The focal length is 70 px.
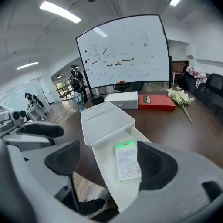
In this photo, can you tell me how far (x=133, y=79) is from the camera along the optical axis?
31.49 inches

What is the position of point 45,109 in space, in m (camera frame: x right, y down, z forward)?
(-4.098, -0.064, 2.978)

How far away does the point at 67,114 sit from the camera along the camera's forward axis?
2356mm

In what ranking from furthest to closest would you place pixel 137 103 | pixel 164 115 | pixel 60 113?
pixel 60 113, pixel 137 103, pixel 164 115

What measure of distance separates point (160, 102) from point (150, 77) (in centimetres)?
50.8

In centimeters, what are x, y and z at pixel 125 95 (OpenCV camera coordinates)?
(10.8, -11.7, 48.6)

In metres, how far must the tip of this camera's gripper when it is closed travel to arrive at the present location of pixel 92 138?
0.130

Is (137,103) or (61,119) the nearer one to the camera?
(137,103)

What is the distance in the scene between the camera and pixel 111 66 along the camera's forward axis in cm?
77.2

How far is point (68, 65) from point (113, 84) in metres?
3.972

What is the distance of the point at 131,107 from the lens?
1.494 ft

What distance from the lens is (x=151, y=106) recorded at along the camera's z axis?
1.315ft

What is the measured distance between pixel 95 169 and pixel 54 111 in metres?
4.302

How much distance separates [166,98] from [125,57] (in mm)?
660

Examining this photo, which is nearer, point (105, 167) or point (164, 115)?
point (105, 167)

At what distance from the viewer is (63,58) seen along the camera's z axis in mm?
2430

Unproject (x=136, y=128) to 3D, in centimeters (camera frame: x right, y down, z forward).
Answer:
(12.6, 8.4, 31.7)

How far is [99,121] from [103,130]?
63mm

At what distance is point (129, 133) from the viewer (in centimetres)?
28.0

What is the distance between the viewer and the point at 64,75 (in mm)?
3540

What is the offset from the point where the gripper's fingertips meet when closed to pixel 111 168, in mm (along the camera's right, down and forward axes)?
(17, 137, 71)

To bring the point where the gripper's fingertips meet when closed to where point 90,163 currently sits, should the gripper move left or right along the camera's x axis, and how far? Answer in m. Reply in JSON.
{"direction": "left", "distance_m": 0.062}

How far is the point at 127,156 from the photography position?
0.600 feet

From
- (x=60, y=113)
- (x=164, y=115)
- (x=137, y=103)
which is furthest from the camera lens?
(x=60, y=113)

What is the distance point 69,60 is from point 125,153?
4214mm

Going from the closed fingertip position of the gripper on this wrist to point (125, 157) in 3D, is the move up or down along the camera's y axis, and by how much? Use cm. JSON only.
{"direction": "down", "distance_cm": 9.4}

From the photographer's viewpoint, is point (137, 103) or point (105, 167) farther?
point (137, 103)
